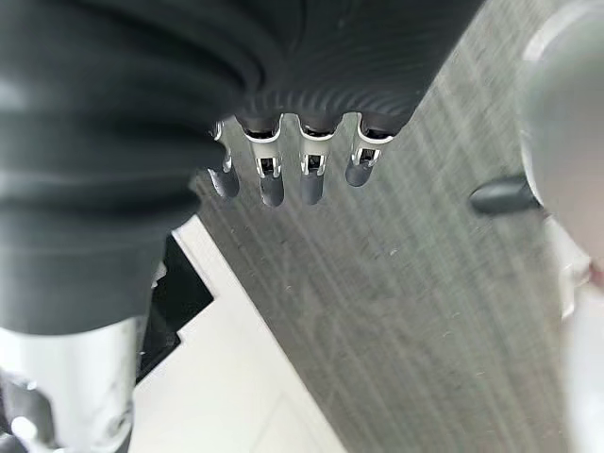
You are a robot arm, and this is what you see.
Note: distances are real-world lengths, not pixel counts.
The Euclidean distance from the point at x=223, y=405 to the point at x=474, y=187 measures 81.4 cm.
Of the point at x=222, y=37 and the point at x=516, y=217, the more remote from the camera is the point at x=516, y=217.
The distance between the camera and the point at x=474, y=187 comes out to 61.5 cm.
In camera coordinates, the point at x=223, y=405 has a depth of 81.5 cm.
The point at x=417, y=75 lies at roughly 7.7 cm from the camera.
